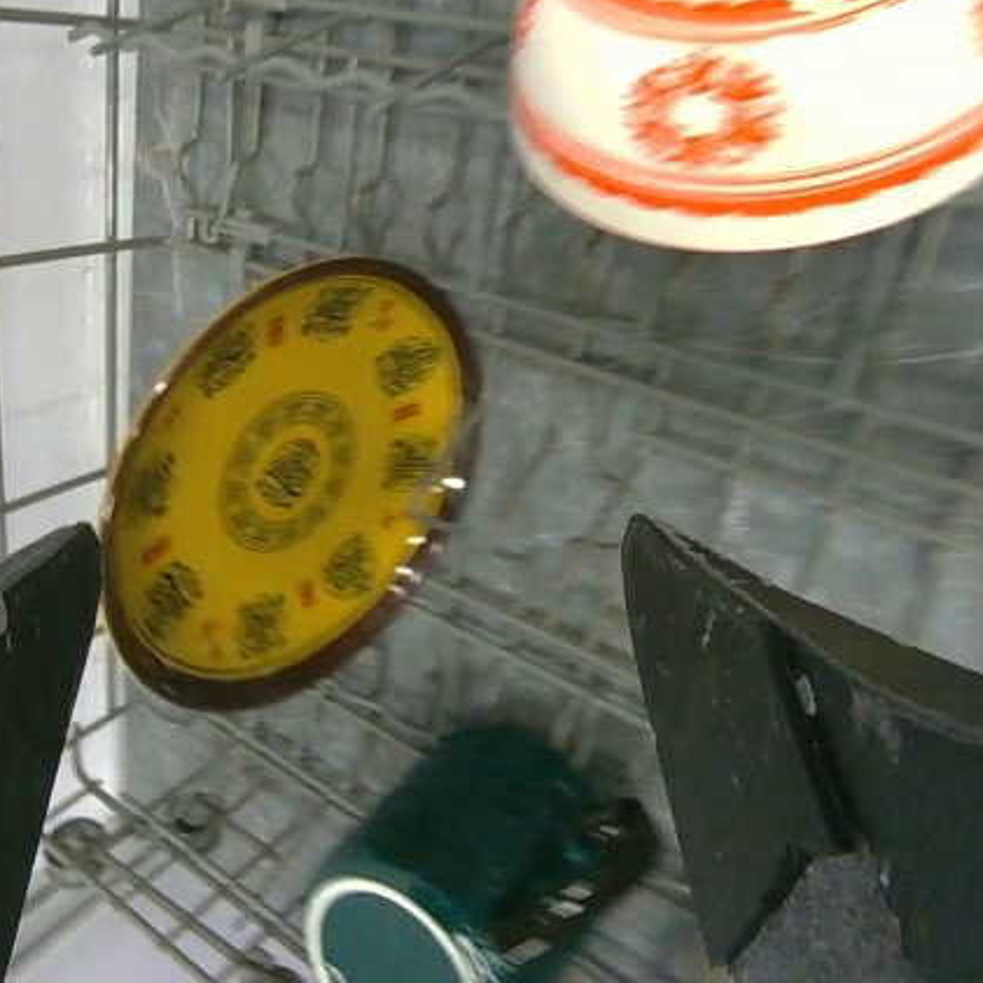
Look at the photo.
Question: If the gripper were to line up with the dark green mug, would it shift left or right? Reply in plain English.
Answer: My answer: right.

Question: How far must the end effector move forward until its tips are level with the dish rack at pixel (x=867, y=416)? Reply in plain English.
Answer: About 8.4 centimeters along the axis.

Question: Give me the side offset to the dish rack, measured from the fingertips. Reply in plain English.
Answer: About 14.1 centimeters right.

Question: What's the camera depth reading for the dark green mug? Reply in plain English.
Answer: The dark green mug sits about 28.7 centimeters away.

